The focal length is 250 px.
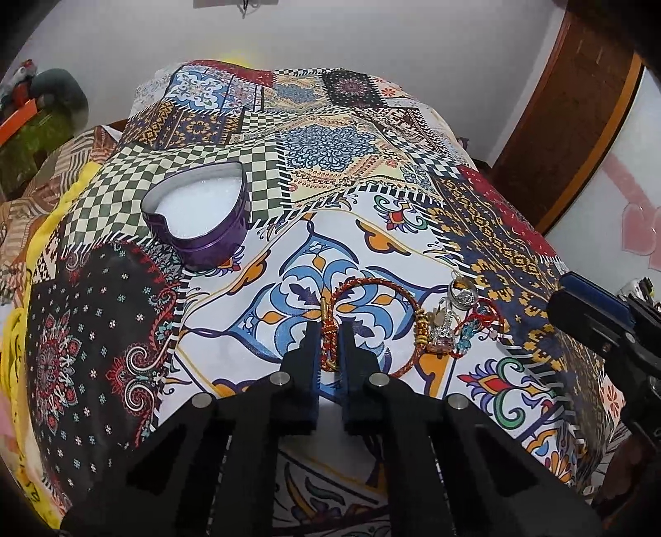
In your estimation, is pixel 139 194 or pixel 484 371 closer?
pixel 484 371

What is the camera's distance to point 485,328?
12.9 centimetres

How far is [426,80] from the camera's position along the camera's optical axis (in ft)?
3.805

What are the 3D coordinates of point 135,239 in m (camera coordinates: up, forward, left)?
(0.024, 0.178, 0.176)

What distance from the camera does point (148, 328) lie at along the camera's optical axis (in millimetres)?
130

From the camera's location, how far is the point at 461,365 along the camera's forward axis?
11.0cm

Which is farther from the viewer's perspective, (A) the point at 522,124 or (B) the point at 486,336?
(A) the point at 522,124

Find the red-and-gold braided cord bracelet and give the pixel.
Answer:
[372,289]

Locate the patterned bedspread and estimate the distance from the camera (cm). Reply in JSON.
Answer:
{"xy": [516, 248], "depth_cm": 22.0}

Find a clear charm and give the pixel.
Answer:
[443, 331]

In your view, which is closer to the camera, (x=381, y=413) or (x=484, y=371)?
(x=381, y=413)

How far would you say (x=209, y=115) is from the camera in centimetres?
35.5

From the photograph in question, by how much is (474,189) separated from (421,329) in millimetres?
275

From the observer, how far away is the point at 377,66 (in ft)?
3.505

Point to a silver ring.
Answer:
[462,295]

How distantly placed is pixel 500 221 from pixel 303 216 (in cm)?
24.2

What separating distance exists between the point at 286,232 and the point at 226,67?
59.6 centimetres

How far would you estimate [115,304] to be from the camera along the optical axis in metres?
0.130

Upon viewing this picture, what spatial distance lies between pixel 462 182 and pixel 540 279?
0.192m

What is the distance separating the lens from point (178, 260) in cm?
17.6

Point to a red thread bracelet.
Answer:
[483,326]

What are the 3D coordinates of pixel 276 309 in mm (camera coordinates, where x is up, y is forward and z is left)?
(-22, 127, 28)
